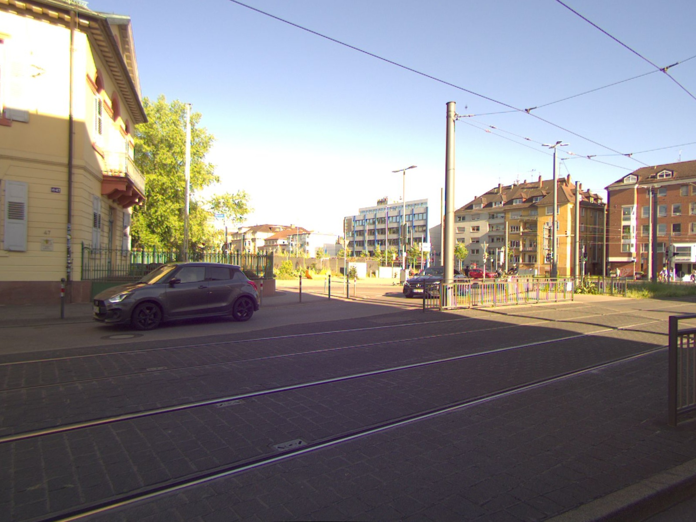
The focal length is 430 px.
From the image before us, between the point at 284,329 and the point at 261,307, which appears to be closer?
the point at 284,329

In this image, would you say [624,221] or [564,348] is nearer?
[564,348]

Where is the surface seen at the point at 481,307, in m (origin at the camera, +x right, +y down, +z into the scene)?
(4.12, 1.39, 13.58)

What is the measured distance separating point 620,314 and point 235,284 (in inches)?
422

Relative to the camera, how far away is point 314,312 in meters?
12.4

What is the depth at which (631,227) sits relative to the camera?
271 ft

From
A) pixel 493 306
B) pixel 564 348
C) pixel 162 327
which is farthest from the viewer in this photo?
pixel 493 306

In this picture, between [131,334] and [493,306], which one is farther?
[493,306]

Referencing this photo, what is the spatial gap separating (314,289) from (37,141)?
1232 centimetres

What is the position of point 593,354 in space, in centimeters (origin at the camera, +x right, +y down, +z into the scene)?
(392, 144, 710)

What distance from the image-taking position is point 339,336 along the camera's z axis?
8062mm

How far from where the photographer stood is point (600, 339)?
841cm

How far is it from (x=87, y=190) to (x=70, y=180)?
1.09 meters

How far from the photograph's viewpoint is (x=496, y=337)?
8254mm

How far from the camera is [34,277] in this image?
12.7m

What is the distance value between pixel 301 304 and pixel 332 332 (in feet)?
19.6

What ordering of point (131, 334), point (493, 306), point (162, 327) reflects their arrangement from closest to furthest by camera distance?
point (131, 334) < point (162, 327) < point (493, 306)

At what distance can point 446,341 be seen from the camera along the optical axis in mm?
7707

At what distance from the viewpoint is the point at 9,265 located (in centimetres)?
1241

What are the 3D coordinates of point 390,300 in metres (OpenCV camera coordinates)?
(1.56, 1.43, 16.07)

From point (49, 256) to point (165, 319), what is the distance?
5913 mm

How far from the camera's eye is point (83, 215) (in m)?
14.0

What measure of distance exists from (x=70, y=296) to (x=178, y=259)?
5.11 meters
